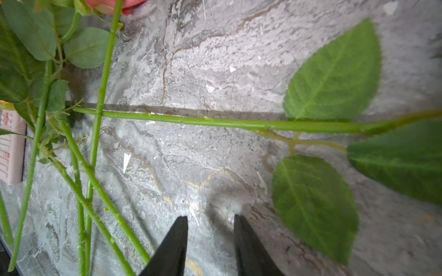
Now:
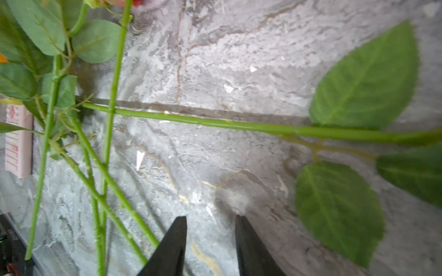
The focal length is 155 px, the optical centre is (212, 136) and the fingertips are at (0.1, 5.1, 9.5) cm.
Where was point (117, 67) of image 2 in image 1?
[106, 70]
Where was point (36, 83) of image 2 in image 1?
[27, 87]
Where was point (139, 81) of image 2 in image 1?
[127, 85]
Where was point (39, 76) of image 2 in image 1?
[31, 80]
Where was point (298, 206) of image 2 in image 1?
[275, 201]
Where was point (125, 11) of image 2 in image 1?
[114, 18]
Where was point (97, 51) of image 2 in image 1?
[88, 57]
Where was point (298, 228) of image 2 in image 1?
[278, 226]
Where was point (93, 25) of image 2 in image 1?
[85, 32]
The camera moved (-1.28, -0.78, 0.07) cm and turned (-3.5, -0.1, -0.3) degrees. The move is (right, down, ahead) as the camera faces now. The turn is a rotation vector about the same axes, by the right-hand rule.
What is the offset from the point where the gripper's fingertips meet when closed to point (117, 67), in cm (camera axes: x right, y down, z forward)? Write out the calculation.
Same point in image 1: (106, 70)
Lens distortion: small
With the camera's turn undone = (106, 70) rotated by (3.5, 0.1, 0.3) degrees = (104, 58)
Disparity in x = 104 − 117 = -13 px
Pixels from centre = 104 − 212 = -108 px
Depth = (focal length × move right − pixels from centre × move ahead) / disparity = (155 × (-1.28) − (-108) × 0.07) / (-13) = (-198.4 − (-7.56)) / (-13) = -190.84 / (-13) = 14.7 cm
Right of the camera ≈ -9.0 cm
Down from the camera ≈ -6.0 cm
Offset = (right, down, depth) − fingertips = (-9.0, -6.0, 14.7) − (0.1, 5.1, 9.5) = (-9.1, -11.1, 5.2) cm
Would the fingertips close on that exact spot? no
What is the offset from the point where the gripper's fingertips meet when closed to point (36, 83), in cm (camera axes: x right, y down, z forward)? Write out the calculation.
Same point in image 1: (27, 87)
Lens distortion: small
With the camera's turn undone = (27, 87) rotated by (3.5, 0.1, 0.3) degrees = (24, 75)
Disparity in x = 24 − 36 = -12 px
Pixels from centre = 24 − 212 = -188 px
Depth = (focal length × move right − pixels from centre × move ahead) / disparity = (155 × (-1.28) − (-188) × 0.07) / (-12) = (-198.4 − (-13.16)) / (-12) = -185.24 / (-12) = 15.4 cm
Right of the camera ≈ -17.6 cm
Down from the camera ≈ -4.9 cm
Offset = (right, down, depth) − fingertips = (-17.6, -4.9, 15.4) − (0.1, 5.1, 9.5) = (-17.7, -10.0, 5.9) cm
Would the fingertips close on that exact spot? no
